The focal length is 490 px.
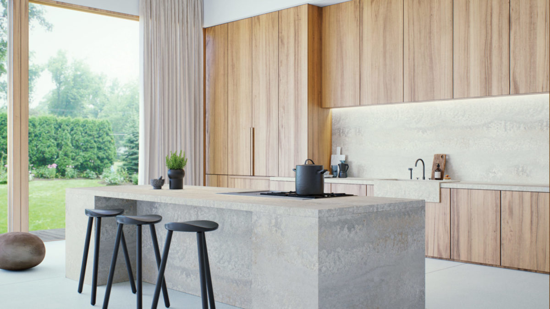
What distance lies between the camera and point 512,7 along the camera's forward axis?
14.9ft

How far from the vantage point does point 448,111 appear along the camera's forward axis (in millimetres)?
5328

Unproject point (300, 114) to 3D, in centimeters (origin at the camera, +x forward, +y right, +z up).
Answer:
(596, 31, 48)

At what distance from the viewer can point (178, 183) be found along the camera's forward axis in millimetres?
3912

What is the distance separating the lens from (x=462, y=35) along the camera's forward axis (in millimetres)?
4855

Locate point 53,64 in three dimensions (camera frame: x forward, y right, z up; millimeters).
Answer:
(9125, -4110, 1675)

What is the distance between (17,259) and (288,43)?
149 inches

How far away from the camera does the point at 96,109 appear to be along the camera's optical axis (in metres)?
9.68

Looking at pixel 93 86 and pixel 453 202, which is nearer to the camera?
pixel 453 202

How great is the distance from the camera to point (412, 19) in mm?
5207

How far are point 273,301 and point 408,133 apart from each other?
3664mm

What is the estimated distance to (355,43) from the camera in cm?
569

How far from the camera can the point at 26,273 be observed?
13.9 feet

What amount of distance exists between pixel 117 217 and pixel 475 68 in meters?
3.59

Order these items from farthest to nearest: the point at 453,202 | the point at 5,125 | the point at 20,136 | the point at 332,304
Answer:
the point at 5,125 > the point at 20,136 > the point at 453,202 > the point at 332,304

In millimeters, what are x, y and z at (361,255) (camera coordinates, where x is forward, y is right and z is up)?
(2514, 444, -518)

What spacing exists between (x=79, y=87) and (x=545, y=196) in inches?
321

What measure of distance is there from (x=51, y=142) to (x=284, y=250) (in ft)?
26.8

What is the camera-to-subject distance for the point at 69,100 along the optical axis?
368 inches

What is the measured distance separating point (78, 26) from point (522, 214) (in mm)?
8467

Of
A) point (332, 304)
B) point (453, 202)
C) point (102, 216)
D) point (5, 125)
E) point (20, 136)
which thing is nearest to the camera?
point (332, 304)

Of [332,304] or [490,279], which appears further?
[490,279]

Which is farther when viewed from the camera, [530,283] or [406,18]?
[406,18]
